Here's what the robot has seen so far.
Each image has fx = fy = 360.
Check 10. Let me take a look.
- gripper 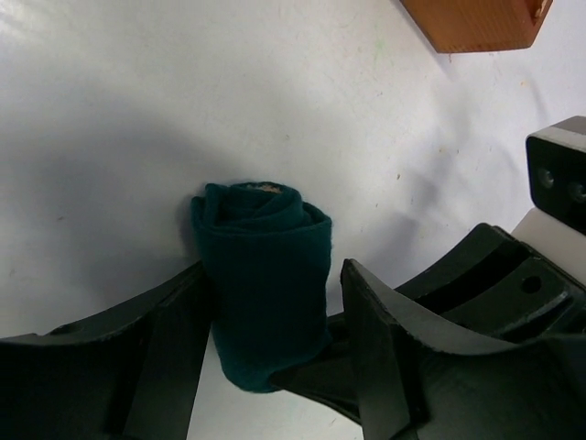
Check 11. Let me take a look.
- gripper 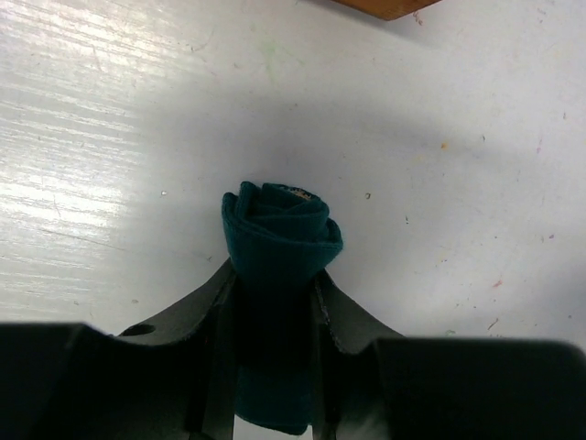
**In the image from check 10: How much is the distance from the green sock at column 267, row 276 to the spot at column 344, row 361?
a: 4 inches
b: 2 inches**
b: 2 inches

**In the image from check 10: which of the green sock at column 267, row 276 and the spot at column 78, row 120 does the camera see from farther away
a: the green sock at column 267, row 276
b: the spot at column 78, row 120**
a: the green sock at column 267, row 276

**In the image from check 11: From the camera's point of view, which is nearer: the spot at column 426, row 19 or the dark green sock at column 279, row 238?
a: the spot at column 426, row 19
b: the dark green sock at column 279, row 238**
b: the dark green sock at column 279, row 238

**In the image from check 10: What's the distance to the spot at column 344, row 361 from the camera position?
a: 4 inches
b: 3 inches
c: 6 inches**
c: 6 inches

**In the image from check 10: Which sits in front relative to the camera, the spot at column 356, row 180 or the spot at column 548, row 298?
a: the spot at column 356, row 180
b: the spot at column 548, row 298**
b: the spot at column 548, row 298

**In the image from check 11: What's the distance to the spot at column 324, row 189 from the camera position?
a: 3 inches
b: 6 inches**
b: 6 inches

